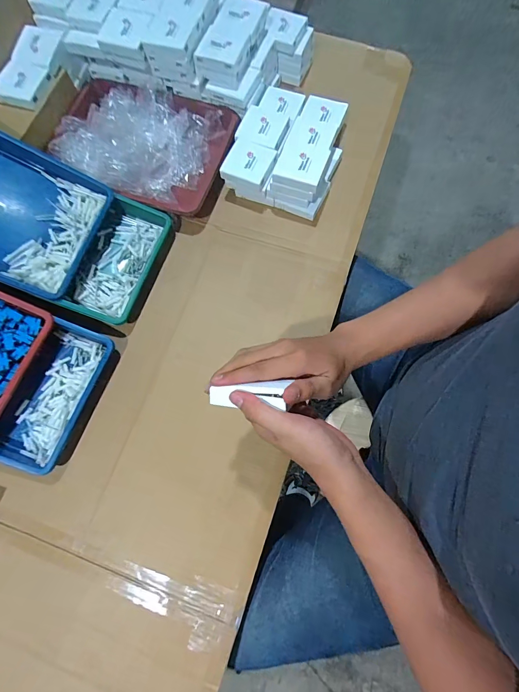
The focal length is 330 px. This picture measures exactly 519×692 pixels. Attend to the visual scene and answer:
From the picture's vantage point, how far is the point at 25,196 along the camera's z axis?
22.81 inches

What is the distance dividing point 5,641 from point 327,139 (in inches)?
38.51

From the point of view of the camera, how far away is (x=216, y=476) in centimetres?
56.9

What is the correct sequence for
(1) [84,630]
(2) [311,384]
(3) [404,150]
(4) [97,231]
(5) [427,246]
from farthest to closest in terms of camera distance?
(3) [404,150]
(5) [427,246]
(4) [97,231]
(1) [84,630]
(2) [311,384]

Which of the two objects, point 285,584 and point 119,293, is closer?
point 285,584

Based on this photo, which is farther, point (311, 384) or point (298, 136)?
point (298, 136)

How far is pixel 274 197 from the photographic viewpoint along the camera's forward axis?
639 millimetres

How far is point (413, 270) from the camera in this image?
144.1cm

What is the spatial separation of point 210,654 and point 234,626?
5.4 centimetres

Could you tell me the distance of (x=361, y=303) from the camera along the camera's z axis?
62.0 cm

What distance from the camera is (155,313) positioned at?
0.622 metres

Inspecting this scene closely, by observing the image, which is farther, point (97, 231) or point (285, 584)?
point (97, 231)

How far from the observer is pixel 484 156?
154.2cm

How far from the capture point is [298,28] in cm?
65.7

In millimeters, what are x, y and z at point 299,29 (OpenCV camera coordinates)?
(80, -630, 655)

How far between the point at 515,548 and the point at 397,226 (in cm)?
151.9

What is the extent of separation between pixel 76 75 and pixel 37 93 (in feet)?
0.407

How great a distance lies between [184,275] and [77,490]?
41.6cm

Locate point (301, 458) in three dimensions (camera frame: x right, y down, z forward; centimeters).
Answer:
(4.0, 10.6, 31.1)

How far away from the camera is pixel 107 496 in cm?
54.0

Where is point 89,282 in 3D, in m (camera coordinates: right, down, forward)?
(-0.312, -0.116, 0.605)

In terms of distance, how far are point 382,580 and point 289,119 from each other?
735 millimetres

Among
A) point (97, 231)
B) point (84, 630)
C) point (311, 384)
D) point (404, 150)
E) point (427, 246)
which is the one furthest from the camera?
point (404, 150)
